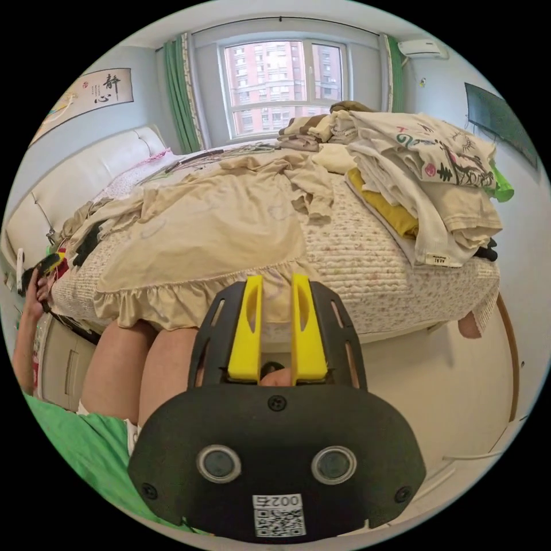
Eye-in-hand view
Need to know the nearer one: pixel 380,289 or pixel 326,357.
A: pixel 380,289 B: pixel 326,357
B
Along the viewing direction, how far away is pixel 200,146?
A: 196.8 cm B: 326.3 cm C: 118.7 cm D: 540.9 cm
A
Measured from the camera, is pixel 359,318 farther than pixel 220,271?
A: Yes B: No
A
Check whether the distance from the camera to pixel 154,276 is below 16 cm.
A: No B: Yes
A
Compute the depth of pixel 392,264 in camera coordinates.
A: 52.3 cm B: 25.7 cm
B
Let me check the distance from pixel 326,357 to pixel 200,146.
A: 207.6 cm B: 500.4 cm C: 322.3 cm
C
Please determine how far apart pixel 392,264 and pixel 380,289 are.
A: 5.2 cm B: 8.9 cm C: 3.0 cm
A
